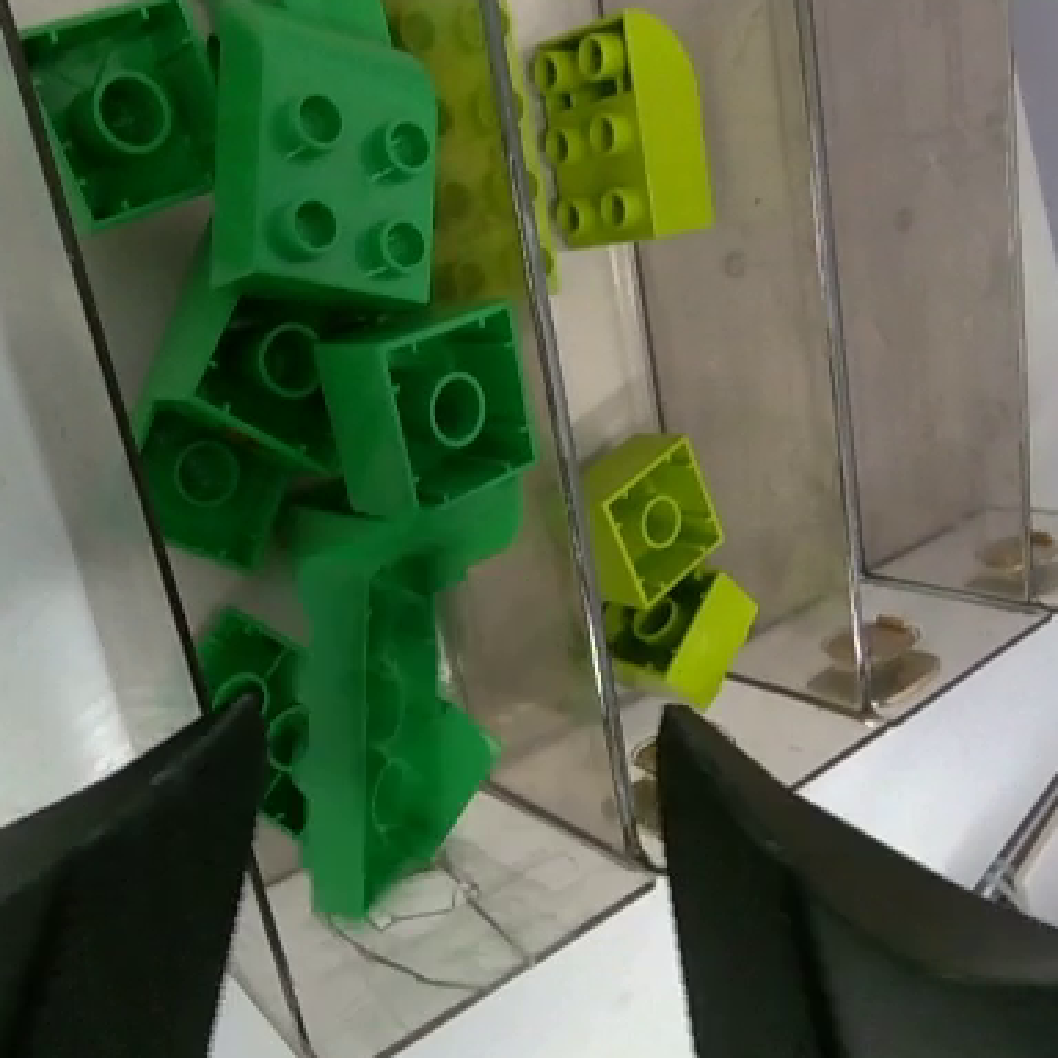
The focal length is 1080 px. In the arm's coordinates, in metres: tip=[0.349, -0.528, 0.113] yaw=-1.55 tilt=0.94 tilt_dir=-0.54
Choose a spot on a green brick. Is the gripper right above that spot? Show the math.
Green brick: pixel (119, 73)
Where the gripper would land: (238, 636)
Error right in the picture: about -0.026 m
Error up in the picture: about 0.095 m
Picture right, in the arm's axes = (cos(yaw), sin(yaw)) = (cos(-1.55), sin(-1.55)) = (0.021, -1.000)
Picture up, in the arm's axes = (-sin(yaw), cos(yaw)) = (1.000, 0.021)
Move = error right * picture right + error up * picture up = -0.026 * (0.021, -1.000) + 0.095 * (1.000, 0.021) = (0.094, 0.028) m
Goal = tip + move = (0.349, -0.528) + (0.094, 0.028) = (0.443, -0.500) m
Distance to move = sqrt(0.094^2 + 0.028^2) = 0.098 m
Lined up (within 0.02 m)? 0.098 >= 0.02, so no
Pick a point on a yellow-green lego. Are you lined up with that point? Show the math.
Yellow-green lego: pixel (615, 78)
Where the gripper would land: (238, 636)
Error right in the picture: about 0.079 m
Error up in the picture: about 0.115 m
Picture right, in the arm's axes = (cos(yaw), sin(yaw)) = (cos(-1.55), sin(-1.55)) = (0.021, -1.000)
Picture up, in the arm's axes = (-sin(yaw), cos(yaw)) = (1.000, 0.021)
Move = error right * picture right + error up * picture up = 0.079 * (0.021, -1.000) + 0.115 * (1.000, 0.021) = (0.117, -0.077) m
Goal = tip + move = (0.349, -0.528) + (0.117, -0.077) = (0.466, -0.605) m
Distance to move = sqrt(0.117^2 + (-0.077)^2) = 0.140 m
Lined up (within 0.02 m)? 0.140 >= 0.02, so no
